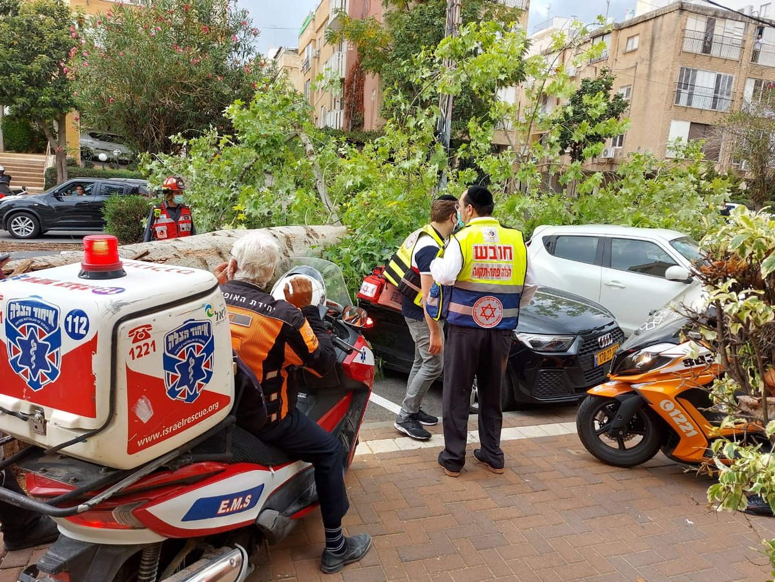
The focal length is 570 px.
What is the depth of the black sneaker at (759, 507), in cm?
355.1
